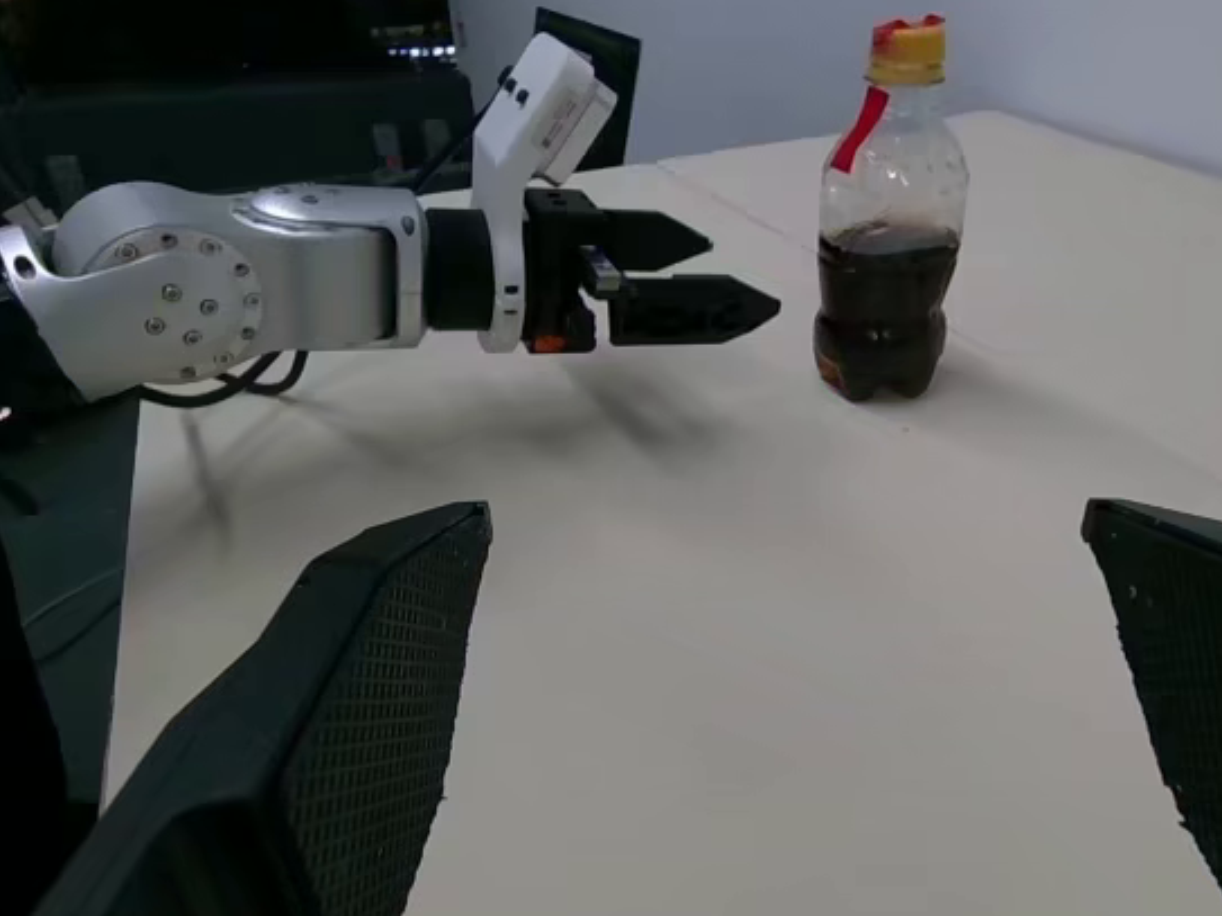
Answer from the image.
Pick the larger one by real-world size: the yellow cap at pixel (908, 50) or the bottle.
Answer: bottle
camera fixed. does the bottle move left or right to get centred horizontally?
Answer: left
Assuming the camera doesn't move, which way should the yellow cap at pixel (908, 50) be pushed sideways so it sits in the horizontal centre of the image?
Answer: left
